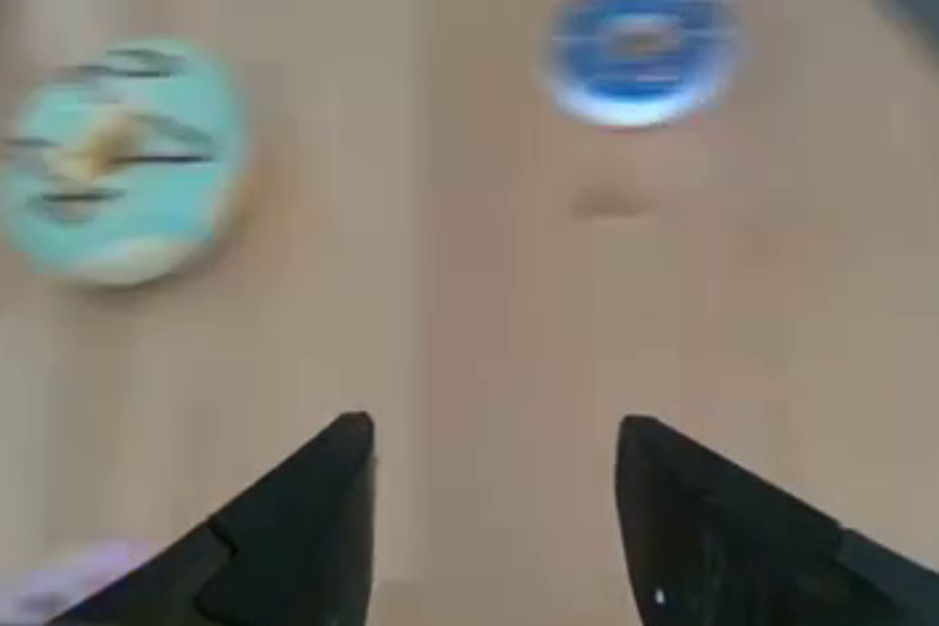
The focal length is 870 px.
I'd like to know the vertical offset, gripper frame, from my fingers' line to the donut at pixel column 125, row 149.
up 1.6 cm

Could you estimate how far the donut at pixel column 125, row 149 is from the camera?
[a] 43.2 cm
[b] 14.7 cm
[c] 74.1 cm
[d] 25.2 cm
d

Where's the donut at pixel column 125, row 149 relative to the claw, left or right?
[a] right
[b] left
b

